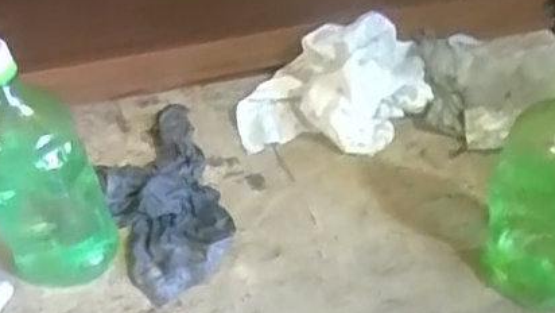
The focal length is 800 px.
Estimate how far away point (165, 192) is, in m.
0.670
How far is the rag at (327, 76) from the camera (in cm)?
75.8
